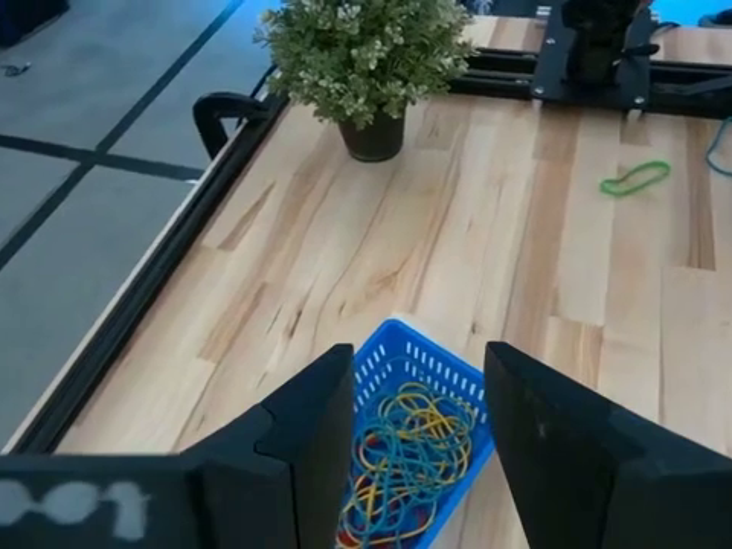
### how much further forward from the fingertips to the blue basket at x=397, y=359
Tell me briefly.
About 24.4 centimetres.

